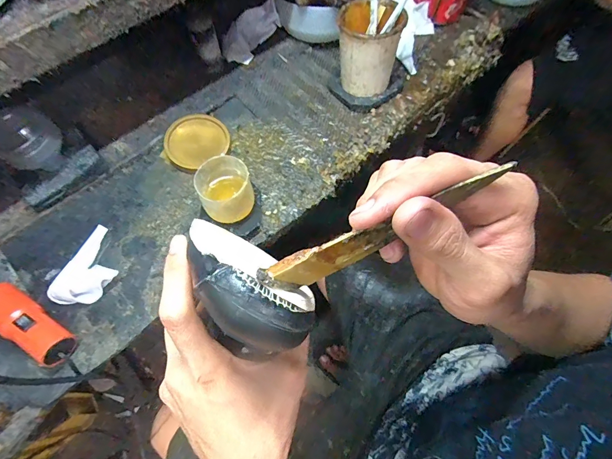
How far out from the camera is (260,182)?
1.674 ft

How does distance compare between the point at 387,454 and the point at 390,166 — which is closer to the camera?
the point at 390,166

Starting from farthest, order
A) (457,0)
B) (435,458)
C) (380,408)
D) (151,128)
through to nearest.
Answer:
(457,0) → (151,128) → (380,408) → (435,458)

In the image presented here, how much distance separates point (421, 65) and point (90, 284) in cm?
60.6

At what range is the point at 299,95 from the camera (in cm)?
57.3

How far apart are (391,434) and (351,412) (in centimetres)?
6.2

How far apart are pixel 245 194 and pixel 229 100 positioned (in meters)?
0.230

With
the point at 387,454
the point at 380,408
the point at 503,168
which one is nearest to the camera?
the point at 503,168

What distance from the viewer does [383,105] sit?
1.823 feet

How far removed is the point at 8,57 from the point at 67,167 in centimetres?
17.0

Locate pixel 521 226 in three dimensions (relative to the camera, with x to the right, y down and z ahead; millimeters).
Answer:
(110, -1, 177)

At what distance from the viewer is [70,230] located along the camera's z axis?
0.470m

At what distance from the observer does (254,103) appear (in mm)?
571

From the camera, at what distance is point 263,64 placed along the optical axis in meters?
0.601

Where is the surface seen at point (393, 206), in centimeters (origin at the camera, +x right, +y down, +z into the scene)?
(3.9, -1.0, 15.6)

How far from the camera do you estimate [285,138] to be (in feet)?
1.776

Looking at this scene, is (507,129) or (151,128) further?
(507,129)

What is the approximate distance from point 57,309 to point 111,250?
94 mm

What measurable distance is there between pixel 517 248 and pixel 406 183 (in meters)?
0.074

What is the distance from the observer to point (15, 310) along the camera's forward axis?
38.7 centimetres

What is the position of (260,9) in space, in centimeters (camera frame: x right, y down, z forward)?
(-8.2, -39.5, 63.8)

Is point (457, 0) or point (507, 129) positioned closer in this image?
point (457, 0)

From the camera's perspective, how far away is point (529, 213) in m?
0.175
